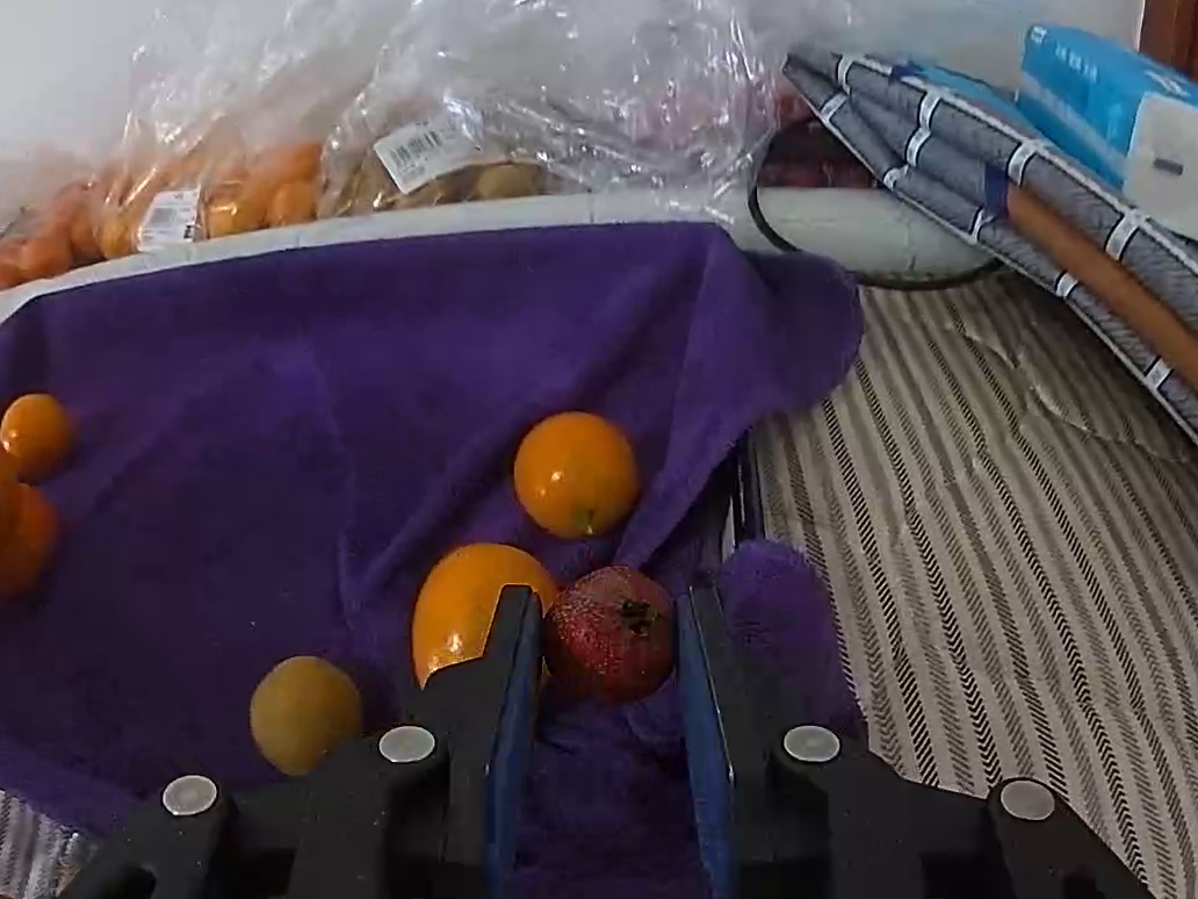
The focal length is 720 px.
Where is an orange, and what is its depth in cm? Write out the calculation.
Pixel: (578, 476)
Opposite edges: (562, 414), (589, 535)
Span in the image = sqrt((589 - 562)^2 + (535 - 414)^2) = 124 px
Actual span ≈ 3.1 cm
Distance = focal length * actual span / span in the image = 720 * 3.1 / 124 = 18.0 cm
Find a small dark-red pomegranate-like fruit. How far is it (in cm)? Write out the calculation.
Pixel: (610, 633)
Opposite edges: (609, 567), (609, 702)
Span in the image = 702 - 567 = 135 px
Actual span ≈ 2.2 cm
Distance = focal length * actual span / span in the image = 720 * 2.2 / 135 = 11.7 cm
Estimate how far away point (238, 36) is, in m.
0.324
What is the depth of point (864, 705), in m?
0.150
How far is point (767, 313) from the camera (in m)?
0.203
